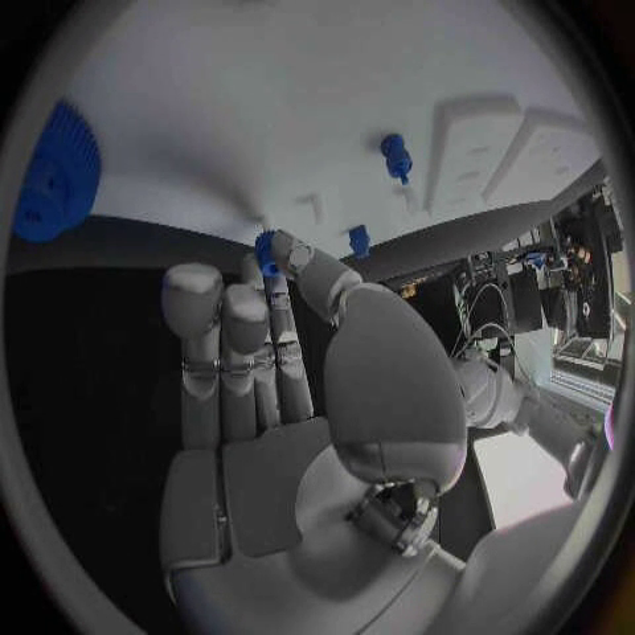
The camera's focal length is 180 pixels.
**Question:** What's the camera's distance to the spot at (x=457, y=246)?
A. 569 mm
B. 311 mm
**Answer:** B.

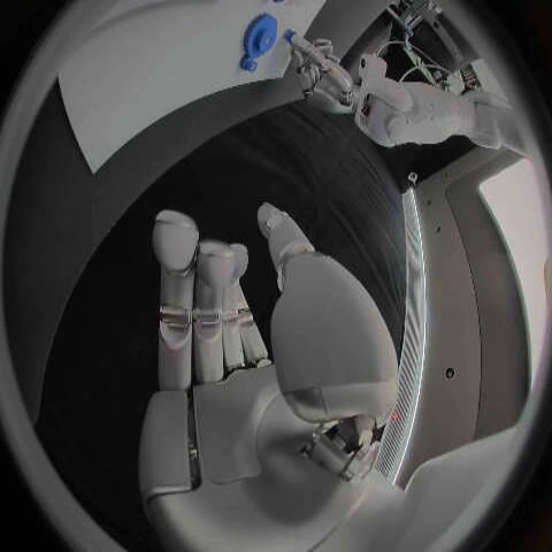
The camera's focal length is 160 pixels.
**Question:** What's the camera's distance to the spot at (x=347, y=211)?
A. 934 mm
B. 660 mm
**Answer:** A.

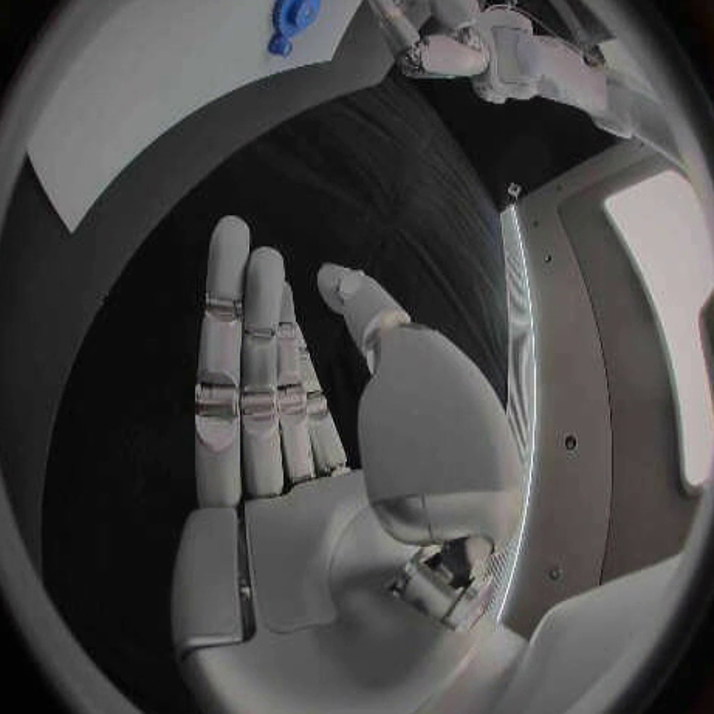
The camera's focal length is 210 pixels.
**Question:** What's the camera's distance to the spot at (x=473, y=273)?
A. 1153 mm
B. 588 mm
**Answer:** A.

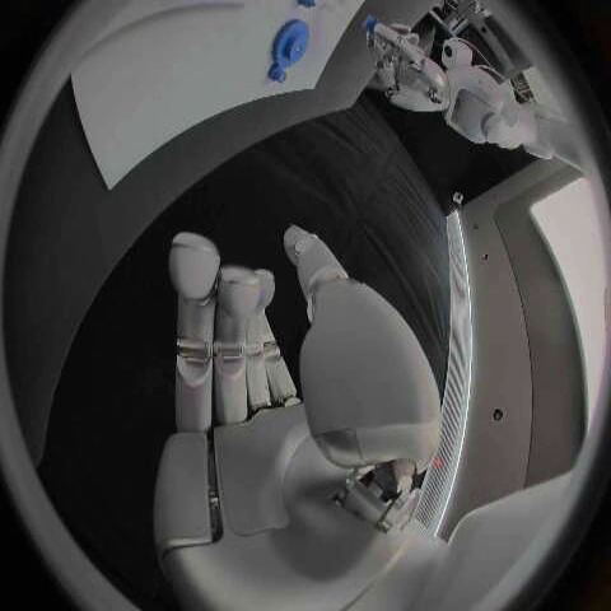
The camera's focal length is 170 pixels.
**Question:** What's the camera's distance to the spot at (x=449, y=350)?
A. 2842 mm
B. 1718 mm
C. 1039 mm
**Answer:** C.

